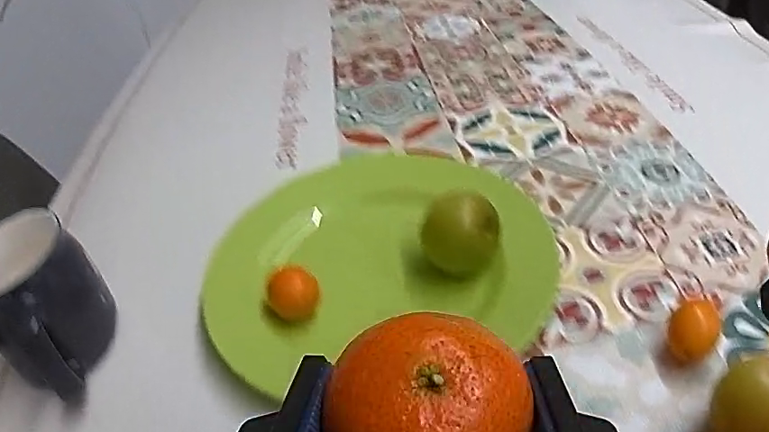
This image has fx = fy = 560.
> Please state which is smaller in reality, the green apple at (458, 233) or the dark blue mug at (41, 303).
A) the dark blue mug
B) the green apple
B
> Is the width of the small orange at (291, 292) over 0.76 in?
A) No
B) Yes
B
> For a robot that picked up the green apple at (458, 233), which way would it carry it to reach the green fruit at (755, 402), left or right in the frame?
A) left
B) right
B
